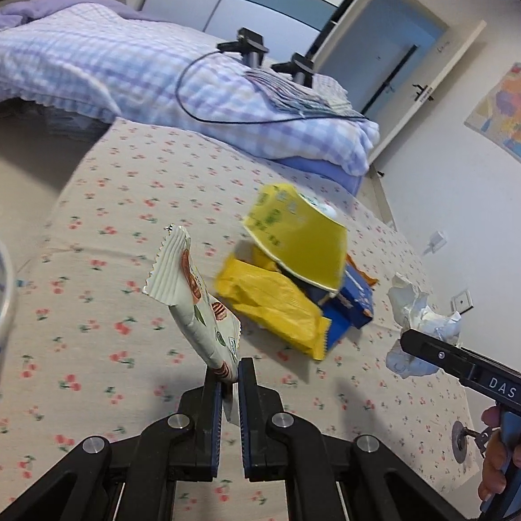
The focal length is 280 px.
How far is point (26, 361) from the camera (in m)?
0.18
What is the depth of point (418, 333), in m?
0.22
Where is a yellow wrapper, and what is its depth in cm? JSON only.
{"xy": [266, 296], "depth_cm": 26.2}
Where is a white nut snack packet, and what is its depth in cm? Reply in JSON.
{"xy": [196, 319], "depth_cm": 7.9}
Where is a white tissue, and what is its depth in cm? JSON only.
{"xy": [410, 306], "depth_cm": 23.6}
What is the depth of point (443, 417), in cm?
35.7
